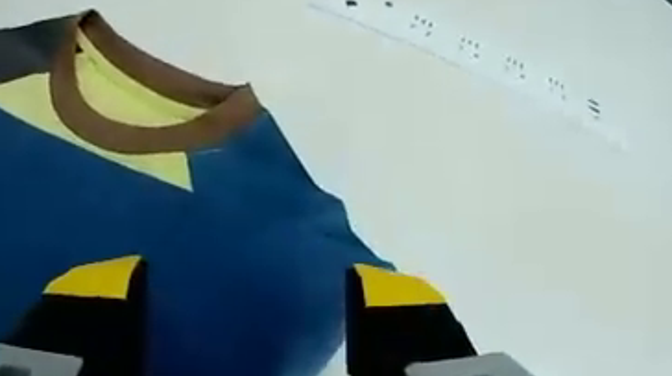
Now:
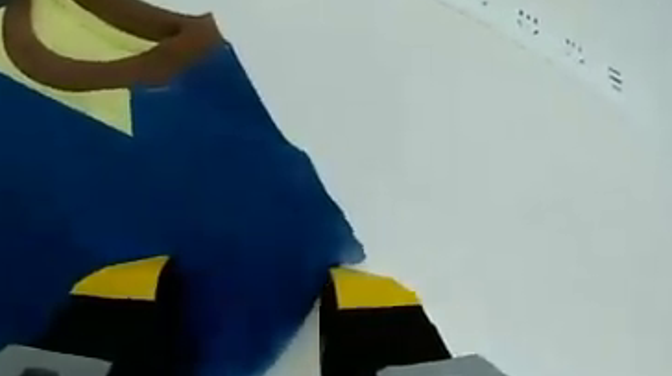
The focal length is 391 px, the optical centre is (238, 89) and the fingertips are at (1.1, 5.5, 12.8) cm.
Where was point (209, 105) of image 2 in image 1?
[258, 168]
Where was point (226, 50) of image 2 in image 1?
[266, 117]
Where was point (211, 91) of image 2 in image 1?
[258, 154]
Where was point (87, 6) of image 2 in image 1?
[131, 74]
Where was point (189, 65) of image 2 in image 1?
[236, 131]
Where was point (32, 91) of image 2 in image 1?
[87, 152]
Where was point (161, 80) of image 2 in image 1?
[212, 144]
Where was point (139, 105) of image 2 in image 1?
[196, 167]
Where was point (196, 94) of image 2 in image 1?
[245, 158]
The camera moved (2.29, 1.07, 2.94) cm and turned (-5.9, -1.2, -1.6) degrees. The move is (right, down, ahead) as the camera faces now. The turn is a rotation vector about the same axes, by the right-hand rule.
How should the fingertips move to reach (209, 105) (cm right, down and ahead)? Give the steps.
Match in image 1: (258, 168)
Lens distortion: small
Corrected for the turn = (258, 168) rotated by (5.9, 1.2, 1.6) degrees = (264, 128)
Parallax in x = 264 − 209 = 55 px
Pixels from centre = 264 − 238 = 26 px
Depth = (focal length × move right − pixels from centre × move ahead) ÷ parallax = (391 × 2.29 − 26 × 2.94) ÷ 55 = (895.39 − 76.44) ÷ 55 = 818.95 ÷ 55 = 14.9 cm
Right of the camera = (x − centre x) × depth ÷ focal length = (209 − 238) × 14.9 ÷ 391 = -1.1 cm
Down from the camera = (y − centre y) × depth ÷ focal length = (105 − 89) × 14.9 ÷ 391 = 0.6 cm
From the fingertips = (right, down, depth) − fingertips = (-1.1, 0.6, 14.9) − (1.1, 5.5, 12.8) = (-2.2, -4.9, 2.1) cm
If I closed now, would that point be between the fingertips? no
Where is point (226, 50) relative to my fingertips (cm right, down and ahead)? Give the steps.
Match in image 1: (266, 117)
Lens distortion: small
Corrected for the turn = (266, 117) rotated by (5.9, 1.2, 1.6) degrees = (274, 78)
Parallax in x = 274 − 226 = 48 px
Pixels from centre = 274 − 238 = 36 px
Depth = (focal length × move right − pixels from centre × move ahead) ÷ parallax = (391 × 2.29 − 36 × 2.94) ÷ 48 = (895.39 − 105.84) ÷ 48 = 789.55 ÷ 48 = 16.4 cm
Right of the camera = (x − centre x) × depth ÷ focal length = (226 − 238) × 16.4 ÷ 391 = -0.5 cm
Down from the camera = (y − centre y) × depth ÷ focal length = (50 − 89) × 16.4 ÷ 391 = -1.6 cm
From the fingertips = (right, down, depth) − fingertips = (-0.5, -1.6, 16.4) − (1.1, 5.5, 12.8) = (-1.6, -7.1, 3.6) cm
If I closed now, would that point be between the fingertips? no
